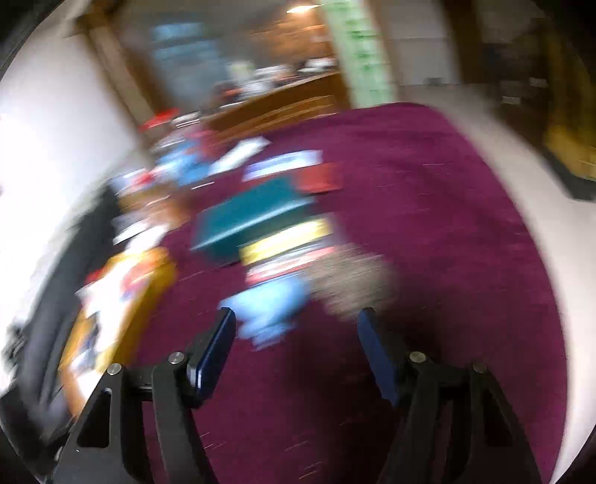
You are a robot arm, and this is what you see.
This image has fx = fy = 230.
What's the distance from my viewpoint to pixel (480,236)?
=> 194 mm.
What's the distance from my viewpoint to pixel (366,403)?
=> 145 mm.
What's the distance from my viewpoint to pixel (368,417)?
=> 137 mm.
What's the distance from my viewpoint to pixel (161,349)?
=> 250 mm.
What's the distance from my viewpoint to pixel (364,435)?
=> 127 mm.
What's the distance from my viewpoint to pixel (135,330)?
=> 264 mm.
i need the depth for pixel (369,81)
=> It's about 942 mm away.
